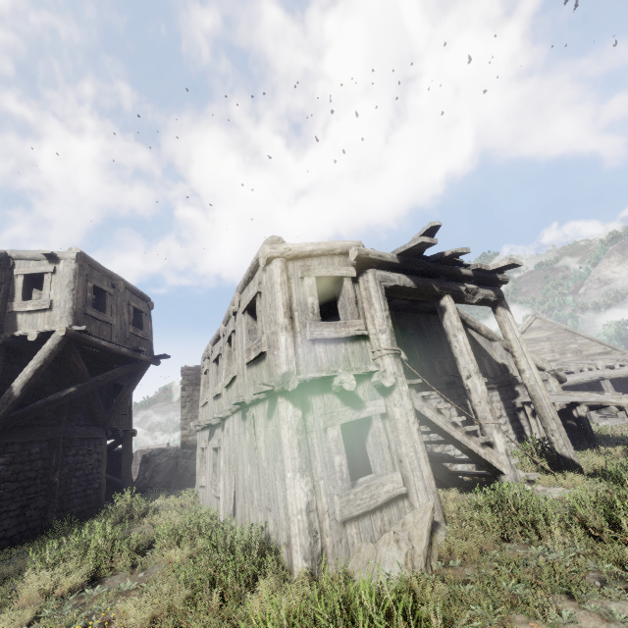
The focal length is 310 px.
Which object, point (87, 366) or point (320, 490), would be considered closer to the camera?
point (320, 490)

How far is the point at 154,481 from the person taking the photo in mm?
17031

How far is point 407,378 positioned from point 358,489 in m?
4.49

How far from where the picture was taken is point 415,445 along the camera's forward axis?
217 inches

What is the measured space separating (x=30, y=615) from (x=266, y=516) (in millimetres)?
3337

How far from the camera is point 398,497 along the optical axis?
17.3 ft

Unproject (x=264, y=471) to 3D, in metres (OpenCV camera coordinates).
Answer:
(-0.85, 2.72, 5.41)

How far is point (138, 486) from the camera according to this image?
16.6 meters

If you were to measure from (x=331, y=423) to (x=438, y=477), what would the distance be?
179 inches

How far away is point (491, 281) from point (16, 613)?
11.2m

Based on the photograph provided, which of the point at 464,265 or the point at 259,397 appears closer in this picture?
the point at 259,397

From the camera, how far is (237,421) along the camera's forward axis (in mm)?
7289

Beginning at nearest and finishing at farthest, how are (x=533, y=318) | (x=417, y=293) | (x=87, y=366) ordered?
(x=417, y=293) → (x=87, y=366) → (x=533, y=318)

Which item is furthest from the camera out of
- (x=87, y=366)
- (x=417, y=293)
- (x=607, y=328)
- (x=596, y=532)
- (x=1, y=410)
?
(x=607, y=328)

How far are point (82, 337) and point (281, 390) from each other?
8609 millimetres

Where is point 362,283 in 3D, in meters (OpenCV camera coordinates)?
(1.05, -0.67, 6.80)

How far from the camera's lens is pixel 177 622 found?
3504mm

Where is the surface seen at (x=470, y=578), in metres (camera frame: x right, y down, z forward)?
(1.80, 3.04, 3.61)

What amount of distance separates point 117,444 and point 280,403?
14177mm

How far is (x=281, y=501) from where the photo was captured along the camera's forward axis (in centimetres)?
475

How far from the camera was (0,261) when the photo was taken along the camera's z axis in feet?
33.7

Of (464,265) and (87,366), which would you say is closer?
(464,265)

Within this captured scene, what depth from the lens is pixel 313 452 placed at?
16.1 feet
